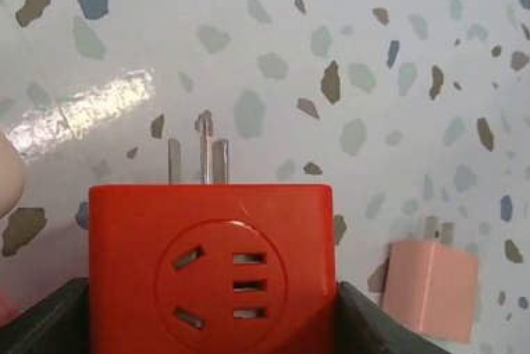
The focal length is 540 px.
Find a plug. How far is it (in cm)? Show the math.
Pixel: (433, 276)
Edge pixels: (388, 270), (476, 284)
Apparent span = sqrt((476 - 388)**2 + (284 - 270)**2) = 89 px
Real span ~ 4.2 cm
Depth = focal length * real span / apparent span = 540 * 4.2 / 89 = 25.5 cm
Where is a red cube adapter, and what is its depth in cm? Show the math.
Pixel: (213, 276)
Edge pixels: (91, 280), (334, 278)
Apparent span = sqrt((334 - 91)**2 + (280 - 278)**2) = 243 px
Real span ~ 5.7 cm
Depth = focal length * real span / apparent span = 540 * 5.7 / 243 = 12.7 cm
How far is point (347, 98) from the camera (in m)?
0.261
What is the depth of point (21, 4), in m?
0.189
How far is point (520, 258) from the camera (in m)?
0.321
